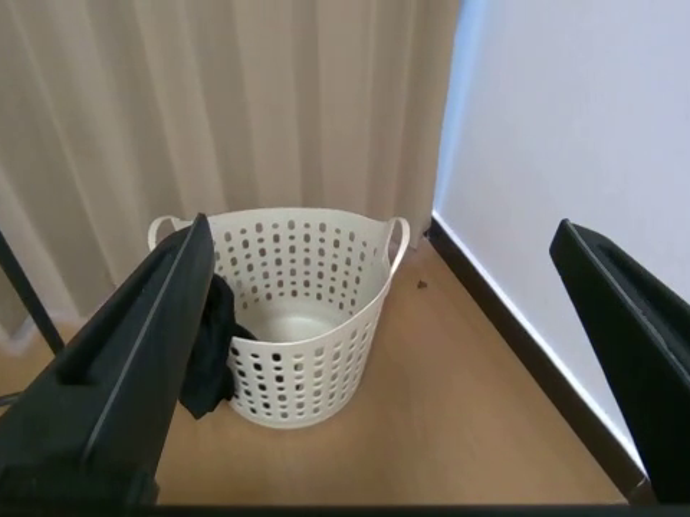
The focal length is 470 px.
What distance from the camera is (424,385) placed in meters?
1.03

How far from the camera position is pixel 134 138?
93.9 centimetres

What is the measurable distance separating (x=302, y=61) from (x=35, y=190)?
60.6 centimetres

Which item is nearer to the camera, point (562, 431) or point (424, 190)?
point (562, 431)

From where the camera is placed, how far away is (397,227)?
122.3 centimetres

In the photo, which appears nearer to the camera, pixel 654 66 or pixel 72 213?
pixel 654 66

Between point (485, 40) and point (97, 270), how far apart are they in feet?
3.47

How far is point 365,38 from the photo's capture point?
0.97m

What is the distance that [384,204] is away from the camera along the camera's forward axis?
1.29 metres

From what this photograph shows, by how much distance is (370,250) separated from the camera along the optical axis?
989 millimetres

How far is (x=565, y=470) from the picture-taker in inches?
34.76

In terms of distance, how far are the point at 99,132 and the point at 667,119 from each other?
984 millimetres

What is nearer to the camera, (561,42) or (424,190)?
(561,42)

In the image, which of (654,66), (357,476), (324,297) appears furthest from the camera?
(324,297)

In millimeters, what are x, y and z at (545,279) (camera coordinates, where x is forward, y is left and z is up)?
(978, -426, -45)

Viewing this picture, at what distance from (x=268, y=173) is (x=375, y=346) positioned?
48.5 cm

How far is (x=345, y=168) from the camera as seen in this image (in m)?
1.17

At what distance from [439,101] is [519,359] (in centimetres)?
64.2

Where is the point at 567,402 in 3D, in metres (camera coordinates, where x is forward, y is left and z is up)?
(0.954, -0.463, -0.301)

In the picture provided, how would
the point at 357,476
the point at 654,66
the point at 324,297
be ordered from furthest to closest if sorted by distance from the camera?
the point at 324,297
the point at 357,476
the point at 654,66

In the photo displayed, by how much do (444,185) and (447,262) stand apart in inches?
8.57

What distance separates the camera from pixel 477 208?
1.17m

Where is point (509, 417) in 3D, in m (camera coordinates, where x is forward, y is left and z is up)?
(0.969, -0.347, -0.335)
